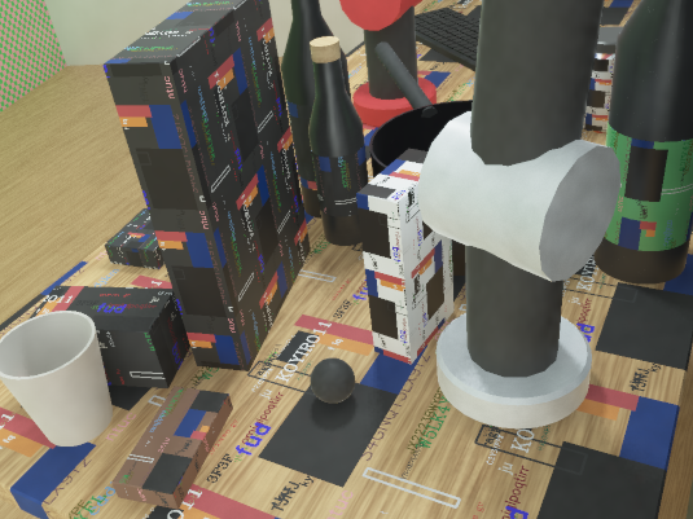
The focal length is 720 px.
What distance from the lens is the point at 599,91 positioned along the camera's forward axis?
0.972 m

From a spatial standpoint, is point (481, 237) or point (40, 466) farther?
point (40, 466)

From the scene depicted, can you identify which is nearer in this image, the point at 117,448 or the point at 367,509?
the point at 367,509

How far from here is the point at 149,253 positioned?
32.97 inches

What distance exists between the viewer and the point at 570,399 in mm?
584

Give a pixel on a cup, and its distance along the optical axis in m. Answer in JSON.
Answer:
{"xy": [65, 390], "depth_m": 0.585}

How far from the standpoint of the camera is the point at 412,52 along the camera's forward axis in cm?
107.7

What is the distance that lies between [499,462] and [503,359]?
0.266 feet

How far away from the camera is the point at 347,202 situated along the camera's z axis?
81.4cm

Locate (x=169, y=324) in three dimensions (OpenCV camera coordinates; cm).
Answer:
(-16.8, 6.1, 67.6)

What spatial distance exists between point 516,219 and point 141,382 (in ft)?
1.280

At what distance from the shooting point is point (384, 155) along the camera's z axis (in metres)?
0.849

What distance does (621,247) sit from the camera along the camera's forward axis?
0.719m

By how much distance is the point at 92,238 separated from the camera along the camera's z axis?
260.4 centimetres

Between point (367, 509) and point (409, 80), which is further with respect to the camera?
point (409, 80)

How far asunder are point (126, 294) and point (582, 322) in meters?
0.437

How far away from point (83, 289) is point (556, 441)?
0.460 meters

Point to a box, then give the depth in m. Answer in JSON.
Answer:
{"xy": [403, 262], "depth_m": 0.604}

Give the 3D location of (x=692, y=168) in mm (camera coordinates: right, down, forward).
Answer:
(310, -81, 661)

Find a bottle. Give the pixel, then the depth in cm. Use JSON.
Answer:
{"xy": [336, 146], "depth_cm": 77.5}
